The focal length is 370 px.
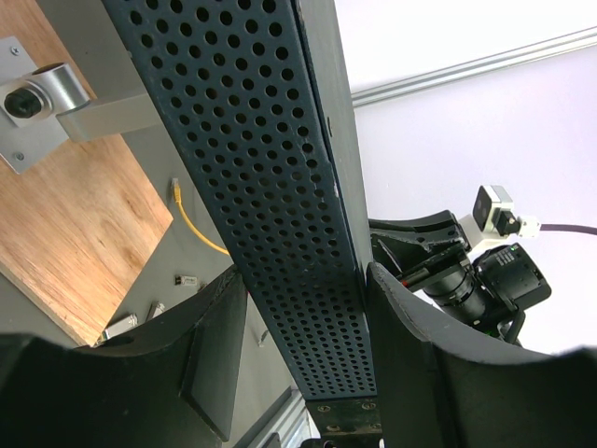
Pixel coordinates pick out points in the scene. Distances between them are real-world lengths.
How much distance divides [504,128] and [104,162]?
0.884m

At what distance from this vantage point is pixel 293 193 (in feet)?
0.356

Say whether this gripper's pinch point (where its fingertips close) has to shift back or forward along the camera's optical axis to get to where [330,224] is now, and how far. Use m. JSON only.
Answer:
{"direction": "back", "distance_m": 0.034}

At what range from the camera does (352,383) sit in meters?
0.178

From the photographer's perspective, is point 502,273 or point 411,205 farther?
point 411,205

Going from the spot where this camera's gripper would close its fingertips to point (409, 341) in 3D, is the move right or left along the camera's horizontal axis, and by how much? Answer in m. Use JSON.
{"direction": "right", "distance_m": 0.023}

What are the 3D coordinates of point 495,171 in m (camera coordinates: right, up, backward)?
(0.475, 0.131, -0.894)

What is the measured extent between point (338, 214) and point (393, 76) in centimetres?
93.0

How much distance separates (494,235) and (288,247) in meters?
0.345

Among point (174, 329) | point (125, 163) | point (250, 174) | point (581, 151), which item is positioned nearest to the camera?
point (174, 329)

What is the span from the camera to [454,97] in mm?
919

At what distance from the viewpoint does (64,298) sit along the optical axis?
0.351 metres

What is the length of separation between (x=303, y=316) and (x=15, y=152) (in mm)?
334

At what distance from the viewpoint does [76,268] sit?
0.369 meters

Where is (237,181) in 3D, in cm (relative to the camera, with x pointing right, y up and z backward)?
(-1.9, 1.3, -10.7)

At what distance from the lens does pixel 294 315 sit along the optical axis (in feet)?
0.479

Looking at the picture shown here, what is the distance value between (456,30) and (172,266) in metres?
0.831

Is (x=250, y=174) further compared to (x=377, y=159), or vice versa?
(x=377, y=159)

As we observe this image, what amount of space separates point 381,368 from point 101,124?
327mm

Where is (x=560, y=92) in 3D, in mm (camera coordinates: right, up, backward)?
(622, 319, -872)

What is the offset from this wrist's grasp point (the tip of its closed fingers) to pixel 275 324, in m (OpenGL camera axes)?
(-0.012, -0.022, -0.002)

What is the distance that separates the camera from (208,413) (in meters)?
0.093

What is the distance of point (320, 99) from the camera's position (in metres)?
0.092

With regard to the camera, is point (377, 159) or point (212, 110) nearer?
point (212, 110)

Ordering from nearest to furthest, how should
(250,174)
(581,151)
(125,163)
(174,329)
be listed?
(174,329)
(250,174)
(125,163)
(581,151)

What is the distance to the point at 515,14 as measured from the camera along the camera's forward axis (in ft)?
2.723

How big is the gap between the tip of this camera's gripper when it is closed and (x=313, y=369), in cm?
5.4
